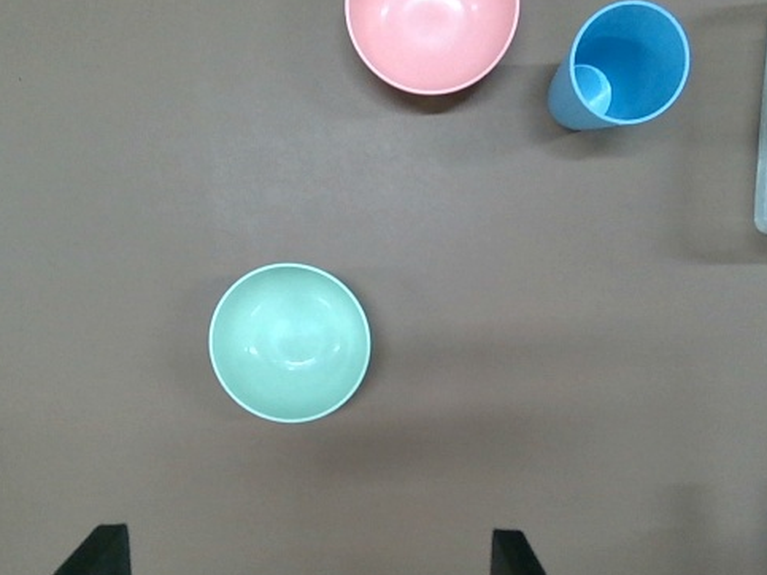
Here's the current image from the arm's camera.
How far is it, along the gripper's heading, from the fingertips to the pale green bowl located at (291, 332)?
39.4cm ahead.
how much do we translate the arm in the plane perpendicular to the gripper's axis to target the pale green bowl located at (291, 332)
Needs 4.4cm to the left and 0.2cm up to point at the pale green bowl located at (291, 332).
